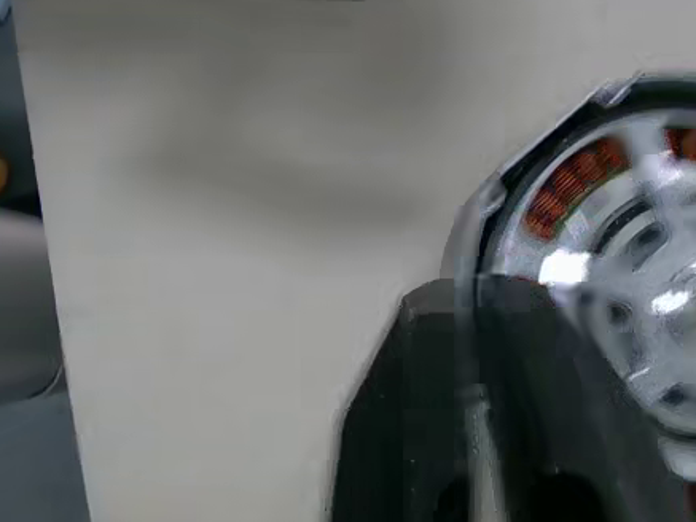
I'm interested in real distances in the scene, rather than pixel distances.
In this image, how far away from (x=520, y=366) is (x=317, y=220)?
81mm

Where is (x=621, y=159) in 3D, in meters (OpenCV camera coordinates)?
(0.047, -0.017, 0.104)

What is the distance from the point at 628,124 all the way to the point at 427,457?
72 mm

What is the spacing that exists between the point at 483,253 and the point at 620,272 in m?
0.023

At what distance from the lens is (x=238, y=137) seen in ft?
0.479

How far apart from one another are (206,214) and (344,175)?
0.032 metres

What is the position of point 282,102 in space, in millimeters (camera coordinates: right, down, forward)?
(-15, -37, 147)

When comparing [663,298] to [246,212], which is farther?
[246,212]

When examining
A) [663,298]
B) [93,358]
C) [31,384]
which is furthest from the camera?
[31,384]

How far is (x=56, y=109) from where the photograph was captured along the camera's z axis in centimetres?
14.6

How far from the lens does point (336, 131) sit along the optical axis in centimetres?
14.7

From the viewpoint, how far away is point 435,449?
63mm

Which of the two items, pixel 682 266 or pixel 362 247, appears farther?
pixel 362 247

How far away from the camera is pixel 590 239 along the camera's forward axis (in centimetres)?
10.3

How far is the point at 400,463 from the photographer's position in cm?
6.3

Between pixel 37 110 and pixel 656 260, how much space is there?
13.4 cm

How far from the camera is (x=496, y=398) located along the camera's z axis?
0.074m

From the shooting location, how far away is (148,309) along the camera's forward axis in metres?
0.138

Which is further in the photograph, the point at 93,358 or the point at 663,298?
the point at 93,358

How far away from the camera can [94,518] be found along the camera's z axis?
130mm

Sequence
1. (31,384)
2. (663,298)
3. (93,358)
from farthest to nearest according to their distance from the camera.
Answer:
1. (31,384)
2. (93,358)
3. (663,298)

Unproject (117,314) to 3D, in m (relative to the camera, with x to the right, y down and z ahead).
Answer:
(-0.049, 0.011, 0.138)
